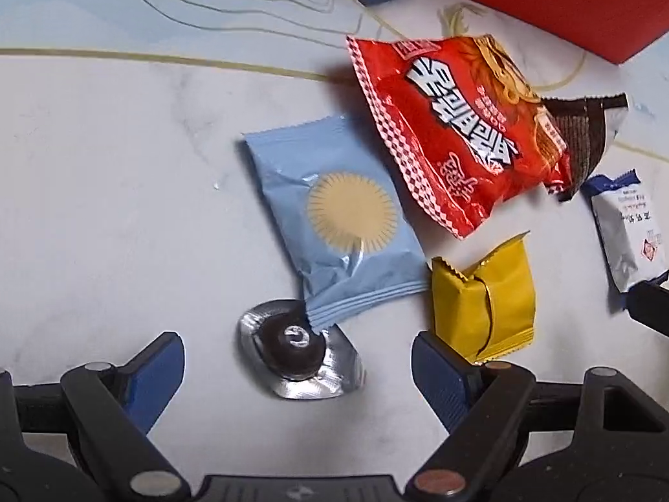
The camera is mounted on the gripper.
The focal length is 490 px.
To set a block down between the silver foil candy at [296, 356] and the yellow packet at [486, 297] in the image, which side of the silver foil candy at [296, 356] should it go on, left or right?
=> right
To widen the gap between the yellow packet at [486, 297] and the silver foil candy at [296, 356] by nudging only the silver foil candy at [296, 356], which side of the silver foil candy at [296, 356] do you touch, left or right, in the camera's view?
=> right
With a dark bar growing down from the image's top, would the light blue packet at [343, 219] stay uncovered longer than the silver foil candy at [296, 356]?
=> no
